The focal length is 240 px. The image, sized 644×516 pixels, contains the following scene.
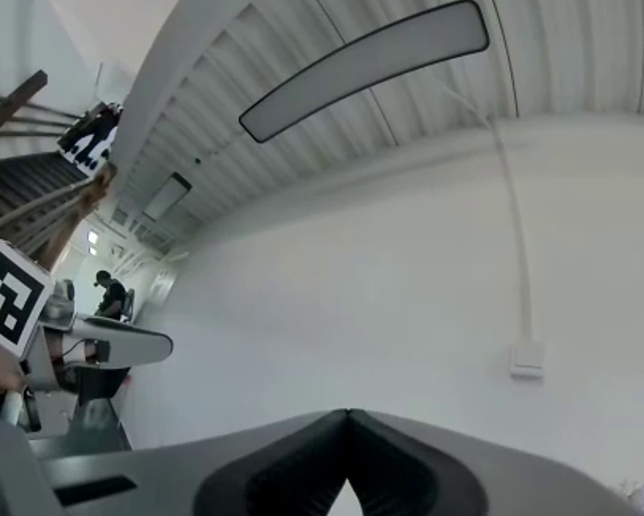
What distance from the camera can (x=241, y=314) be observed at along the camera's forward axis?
1.41 m

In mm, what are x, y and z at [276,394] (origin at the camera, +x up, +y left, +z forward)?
(-561, 203, 889)

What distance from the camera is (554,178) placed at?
0.68 m

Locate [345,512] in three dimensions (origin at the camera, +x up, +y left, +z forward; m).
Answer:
(-0.732, -0.047, 0.461)

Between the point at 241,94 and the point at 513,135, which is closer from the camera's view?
the point at 513,135

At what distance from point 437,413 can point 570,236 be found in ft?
2.31

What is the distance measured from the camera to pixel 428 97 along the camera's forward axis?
1.15 metres

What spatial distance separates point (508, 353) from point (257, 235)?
1.81 metres

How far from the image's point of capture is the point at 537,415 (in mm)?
357

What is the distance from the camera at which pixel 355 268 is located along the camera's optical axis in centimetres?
103.7

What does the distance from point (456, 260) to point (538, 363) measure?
43.3 centimetres

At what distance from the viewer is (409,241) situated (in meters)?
0.94

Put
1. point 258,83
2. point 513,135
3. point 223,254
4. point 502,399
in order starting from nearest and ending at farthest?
point 502,399
point 513,135
point 258,83
point 223,254

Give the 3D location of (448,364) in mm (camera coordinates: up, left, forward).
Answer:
(-299, -359, 575)

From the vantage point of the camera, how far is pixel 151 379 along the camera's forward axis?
1.83 metres

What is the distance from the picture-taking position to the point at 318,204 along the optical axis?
1.58 metres

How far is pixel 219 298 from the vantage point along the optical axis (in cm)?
172.1

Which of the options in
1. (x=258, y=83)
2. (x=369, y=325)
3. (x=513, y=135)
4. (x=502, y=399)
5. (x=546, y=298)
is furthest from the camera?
(x=258, y=83)

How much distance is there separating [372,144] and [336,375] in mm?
1437

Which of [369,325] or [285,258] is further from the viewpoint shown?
[285,258]

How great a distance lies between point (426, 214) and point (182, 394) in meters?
1.81

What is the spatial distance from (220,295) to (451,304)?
1588mm

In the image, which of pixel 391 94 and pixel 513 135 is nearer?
pixel 513 135
